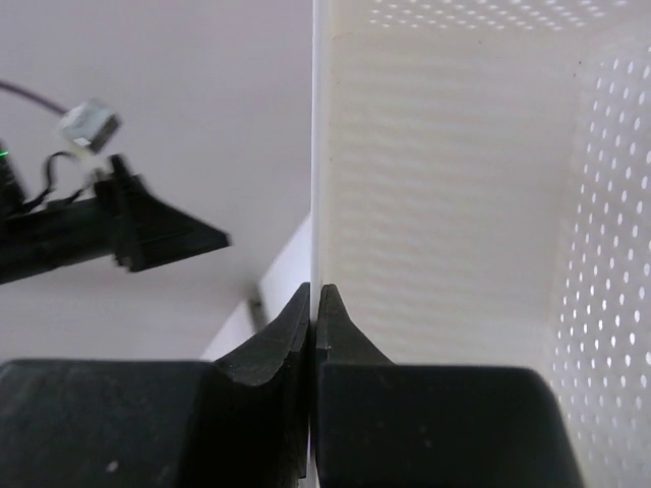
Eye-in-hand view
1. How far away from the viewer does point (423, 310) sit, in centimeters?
20.3
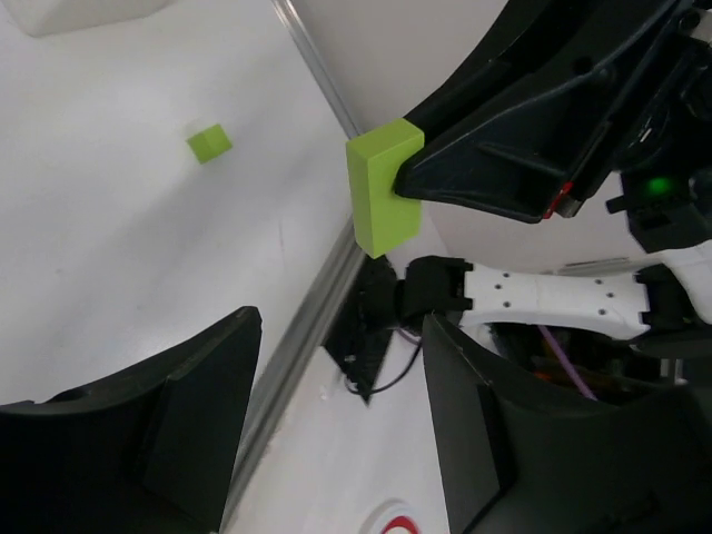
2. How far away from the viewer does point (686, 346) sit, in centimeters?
44.5
